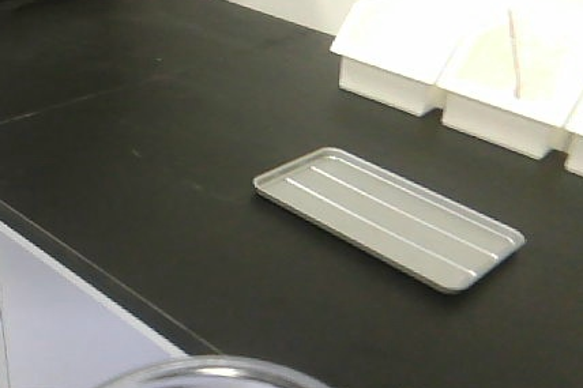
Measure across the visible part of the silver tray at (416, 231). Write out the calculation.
Real size ~ 23.9 cm
Edges: (278, 167), (493, 267)
Size in the image = sqrt((493 - 278)**2 + (267 - 167)**2) = 237 px
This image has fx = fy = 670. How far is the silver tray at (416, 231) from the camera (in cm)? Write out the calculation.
Distance from the camera = focal length * real size / size in the image = 670 * 23.9 / 237 = 67.6 cm
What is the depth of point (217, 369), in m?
0.105
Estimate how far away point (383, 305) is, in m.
0.563
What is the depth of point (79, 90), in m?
0.903
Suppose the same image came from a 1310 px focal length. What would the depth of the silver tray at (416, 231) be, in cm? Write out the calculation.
Distance from the camera = focal length * real size / size in the image = 1310 * 23.9 / 237 = 132.1 cm
